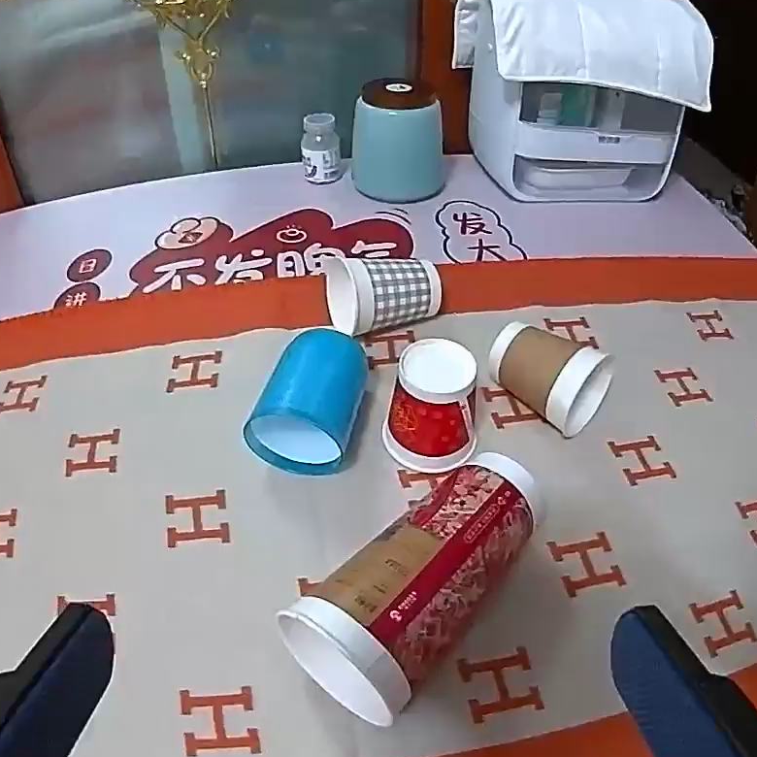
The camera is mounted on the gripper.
Starting a slow downward pan at the top of the picture, which would a viewer see before the other: the tall red patterned cup near (371, 632) or the teal canister? the teal canister
If a portrait-mode effect kept the foreground crisp and blurred the background, which of the teal canister or the tall red patterned cup near (371, 632) would end up sharper? the tall red patterned cup
Flicking between left and right images of a stereo camera here, which would appear to jump more: the teal canister or the small red cup near (431, 421)? the small red cup
Suppose the small red cup near (431, 421) is centered in the frame; which way should the camera turn to center the blue cup near (301, 421) instead, left or right? left
Would a coin placed midway between the blue cup near (301, 421) and the small red cup near (431, 421) be on the left of the small red cup near (431, 421) in the photo? yes
To make the small white bottle near (322, 146) as far from the camera as the small red cup near (431, 421), which way would the small white bottle near (322, 146) need to move, away from the camera or toward the camera? toward the camera
